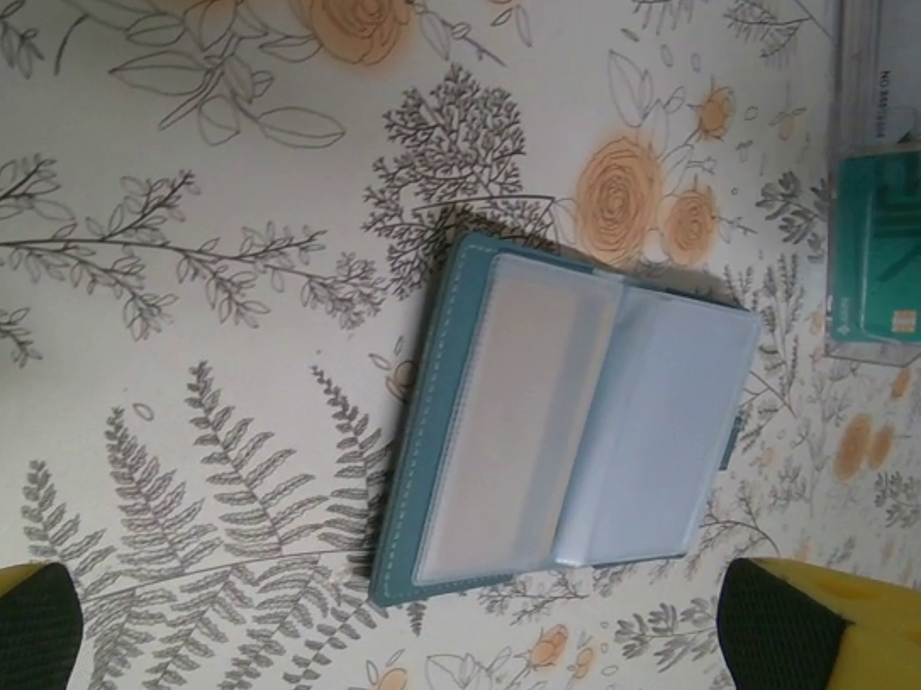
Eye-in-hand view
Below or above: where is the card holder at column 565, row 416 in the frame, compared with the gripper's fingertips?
above
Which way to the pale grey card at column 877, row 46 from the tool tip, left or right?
right
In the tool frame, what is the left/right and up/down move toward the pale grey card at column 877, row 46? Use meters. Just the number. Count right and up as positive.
0.185, 0.067
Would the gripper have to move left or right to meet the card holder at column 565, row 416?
right
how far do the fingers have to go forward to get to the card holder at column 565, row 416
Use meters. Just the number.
0.104
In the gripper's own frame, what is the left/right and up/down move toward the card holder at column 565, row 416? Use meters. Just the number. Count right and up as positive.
0.053, -0.035
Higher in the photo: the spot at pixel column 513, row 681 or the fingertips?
the fingertips
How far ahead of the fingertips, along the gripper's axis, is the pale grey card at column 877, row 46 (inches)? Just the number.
8.1
